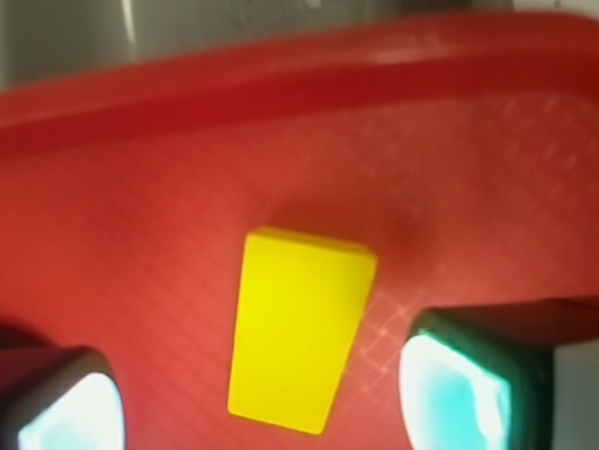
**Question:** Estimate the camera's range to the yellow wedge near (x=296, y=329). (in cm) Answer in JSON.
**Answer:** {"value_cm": 9.3}

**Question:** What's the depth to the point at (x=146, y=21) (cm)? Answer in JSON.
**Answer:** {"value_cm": 15.7}

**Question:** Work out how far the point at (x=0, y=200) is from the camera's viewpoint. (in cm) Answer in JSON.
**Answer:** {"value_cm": 11.2}

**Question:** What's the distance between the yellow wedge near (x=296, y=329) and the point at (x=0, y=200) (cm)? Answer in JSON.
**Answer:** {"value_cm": 10.7}

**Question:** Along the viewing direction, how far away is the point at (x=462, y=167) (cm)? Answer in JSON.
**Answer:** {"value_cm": 10.7}

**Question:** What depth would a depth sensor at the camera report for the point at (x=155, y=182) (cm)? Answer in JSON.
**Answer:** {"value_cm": 11.0}

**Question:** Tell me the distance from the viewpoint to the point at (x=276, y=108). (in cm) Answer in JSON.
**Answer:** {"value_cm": 10.5}

